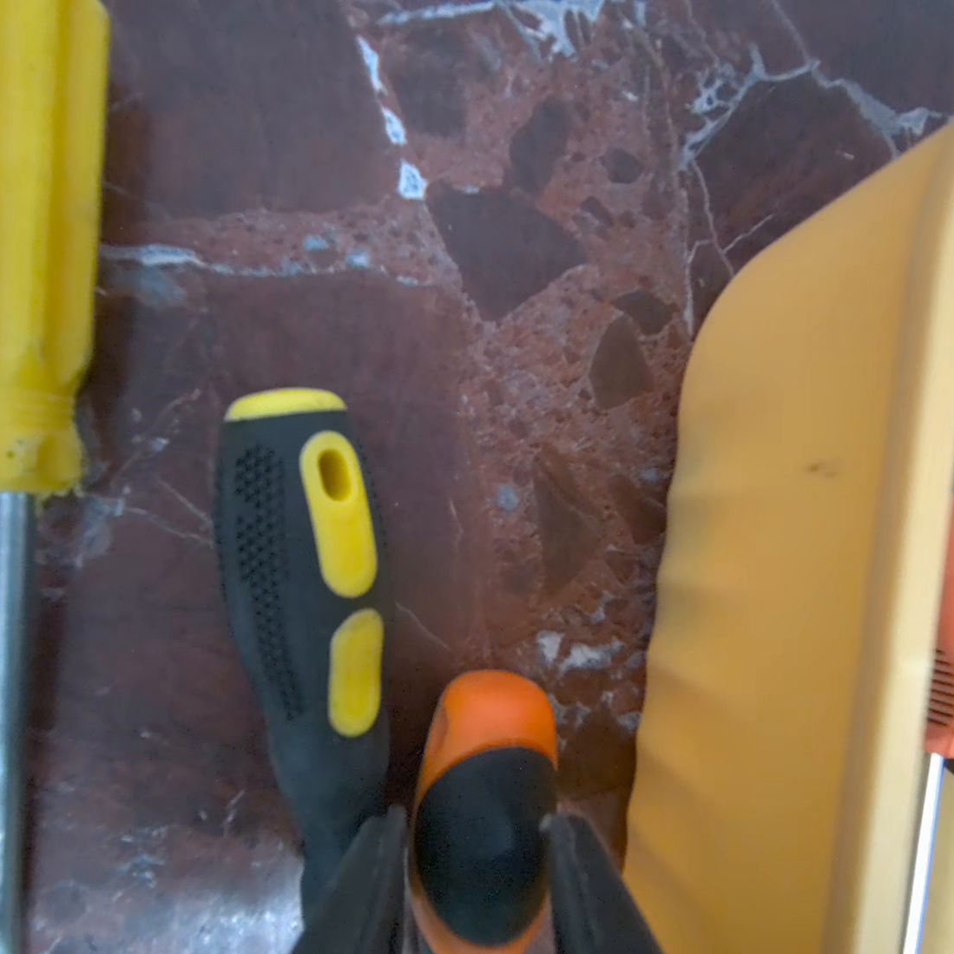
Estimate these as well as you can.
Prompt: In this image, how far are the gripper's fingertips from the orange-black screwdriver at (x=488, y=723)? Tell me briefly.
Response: 0.019 metres, roughly.

